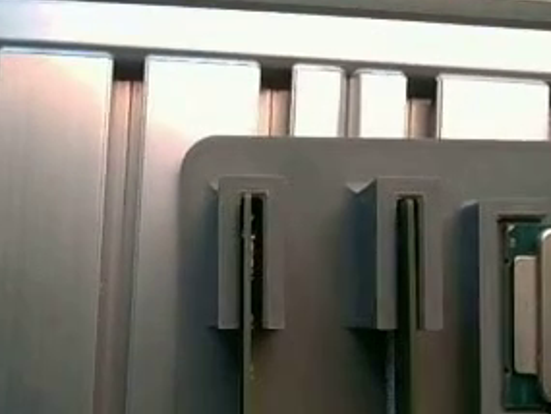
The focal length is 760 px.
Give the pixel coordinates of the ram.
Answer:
(250, 385)

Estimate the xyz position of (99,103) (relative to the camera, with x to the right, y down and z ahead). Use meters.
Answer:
(-0.048, -0.028, 0.206)

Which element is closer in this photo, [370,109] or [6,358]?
[6,358]

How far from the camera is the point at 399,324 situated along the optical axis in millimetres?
176

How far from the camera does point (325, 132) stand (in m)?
0.211

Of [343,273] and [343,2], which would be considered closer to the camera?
[343,273]

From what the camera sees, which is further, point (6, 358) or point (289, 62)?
point (289, 62)

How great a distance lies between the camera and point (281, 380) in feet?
0.631

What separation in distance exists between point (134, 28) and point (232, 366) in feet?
0.313

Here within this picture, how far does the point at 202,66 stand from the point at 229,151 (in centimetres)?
2.7

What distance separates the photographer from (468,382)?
196 mm

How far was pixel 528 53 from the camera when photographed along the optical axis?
222 mm

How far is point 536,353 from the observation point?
0.615 ft

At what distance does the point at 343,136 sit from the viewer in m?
0.212

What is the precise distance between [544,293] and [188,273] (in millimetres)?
88

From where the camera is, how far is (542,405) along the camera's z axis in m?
0.189

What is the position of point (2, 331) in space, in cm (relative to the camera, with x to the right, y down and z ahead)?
(-7.2, 3.3, 19.4)
